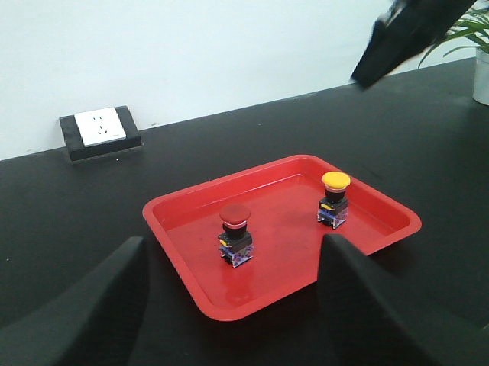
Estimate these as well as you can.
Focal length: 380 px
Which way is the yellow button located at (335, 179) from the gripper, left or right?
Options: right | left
right
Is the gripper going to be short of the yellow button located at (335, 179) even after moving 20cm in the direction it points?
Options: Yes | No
Yes
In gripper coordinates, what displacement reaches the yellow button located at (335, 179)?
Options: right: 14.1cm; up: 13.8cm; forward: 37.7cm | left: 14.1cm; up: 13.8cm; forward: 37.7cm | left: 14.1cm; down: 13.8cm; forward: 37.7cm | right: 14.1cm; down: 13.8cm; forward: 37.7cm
right: 14.1cm; down: 13.8cm; forward: 37.7cm
